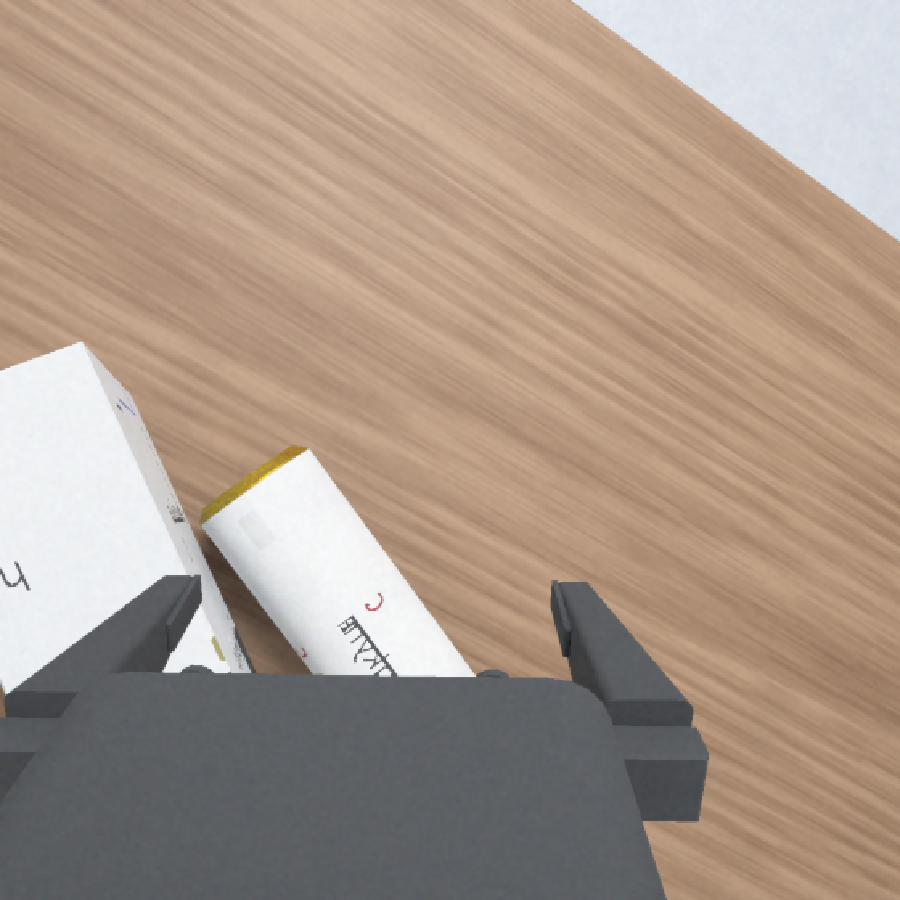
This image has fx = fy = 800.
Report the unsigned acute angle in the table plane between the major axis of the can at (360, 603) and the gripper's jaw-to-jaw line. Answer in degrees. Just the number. 52
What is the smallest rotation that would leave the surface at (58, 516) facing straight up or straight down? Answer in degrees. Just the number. 0
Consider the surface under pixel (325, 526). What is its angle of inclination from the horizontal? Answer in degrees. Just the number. 26
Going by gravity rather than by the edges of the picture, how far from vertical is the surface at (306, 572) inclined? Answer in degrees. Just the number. 79
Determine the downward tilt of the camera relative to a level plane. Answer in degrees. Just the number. 75
